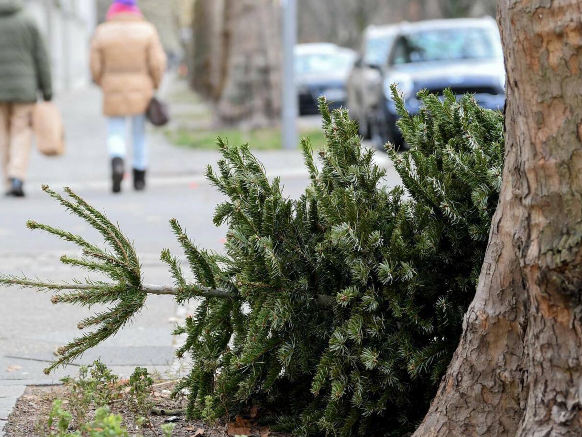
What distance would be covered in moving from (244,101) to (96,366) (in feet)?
100

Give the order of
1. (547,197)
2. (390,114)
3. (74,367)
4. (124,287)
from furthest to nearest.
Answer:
(390,114), (74,367), (124,287), (547,197)

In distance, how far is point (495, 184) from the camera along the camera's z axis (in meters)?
6.52

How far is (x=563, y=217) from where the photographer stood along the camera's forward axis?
5313mm

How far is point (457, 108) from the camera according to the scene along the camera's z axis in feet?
23.8

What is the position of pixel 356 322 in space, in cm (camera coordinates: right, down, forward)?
(20, 31, 643)

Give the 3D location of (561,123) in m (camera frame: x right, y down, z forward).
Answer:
(0.67, -0.24, 5.27)

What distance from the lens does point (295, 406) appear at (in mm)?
7064

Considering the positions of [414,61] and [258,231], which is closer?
[258,231]

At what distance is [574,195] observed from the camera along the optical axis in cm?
526

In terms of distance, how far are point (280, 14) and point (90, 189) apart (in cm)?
2784

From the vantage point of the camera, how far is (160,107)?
22.8 metres

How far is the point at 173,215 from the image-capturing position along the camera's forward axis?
63.5 feet

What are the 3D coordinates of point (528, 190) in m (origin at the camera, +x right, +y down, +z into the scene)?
(0.61, -0.07, 5.47)

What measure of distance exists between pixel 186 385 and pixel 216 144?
0.84 meters

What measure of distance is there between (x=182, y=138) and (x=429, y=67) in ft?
24.2

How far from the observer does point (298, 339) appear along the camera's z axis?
6714 mm

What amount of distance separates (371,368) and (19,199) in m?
16.2

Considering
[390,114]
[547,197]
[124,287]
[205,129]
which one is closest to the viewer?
[547,197]

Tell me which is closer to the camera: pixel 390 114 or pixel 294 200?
pixel 294 200

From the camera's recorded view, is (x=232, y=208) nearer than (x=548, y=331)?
No

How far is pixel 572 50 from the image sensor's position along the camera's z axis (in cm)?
520

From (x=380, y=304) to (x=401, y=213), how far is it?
0.95ft
